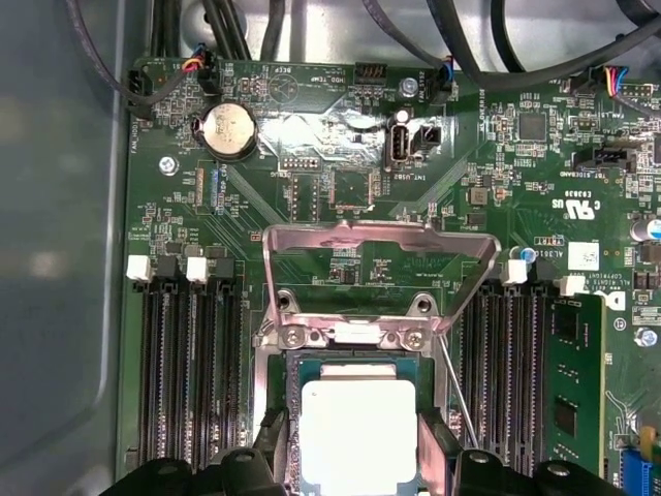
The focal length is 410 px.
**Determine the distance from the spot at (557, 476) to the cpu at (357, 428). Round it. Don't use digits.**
seven centimetres

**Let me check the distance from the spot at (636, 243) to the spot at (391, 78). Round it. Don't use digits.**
twelve centimetres

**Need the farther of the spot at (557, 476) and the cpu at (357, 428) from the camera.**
the cpu at (357, 428)

